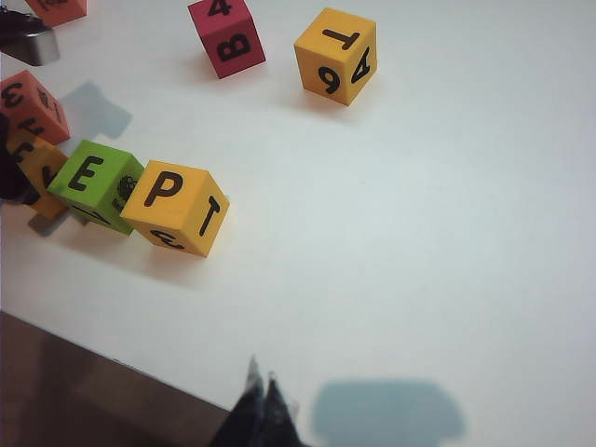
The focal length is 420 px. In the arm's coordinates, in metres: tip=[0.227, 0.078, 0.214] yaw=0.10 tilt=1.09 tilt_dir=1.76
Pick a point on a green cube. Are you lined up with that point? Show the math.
Green cube: at (94, 176)
Spot straight below the gripper: (343, 441)
Offset right in the picture ~ -0.180 m
Offset up in the picture ~ 0.174 m
Picture right, in the arm's axes = (cos(yaw), sin(yaw)) = (cos(0.10), sin(0.10)) = (0.995, 0.100)
Picture up, in the arm's axes = (-sin(yaw), cos(yaw)) = (-0.100, 0.995)
Move = offset right * picture right + offset up * picture up = -0.180 * (0.995, 0.100) + 0.174 * (-0.100, 0.995) = (-0.196, 0.155) m
Goal = tip + move = (0.227, 0.078) + (-0.196, 0.155) = (0.031, 0.233) m
Distance to move = sqrt((-0.196)**2 + 0.155**2) = 0.250 m
Lined up (within 0.02 m)? 0.250 >= 0.02, so no
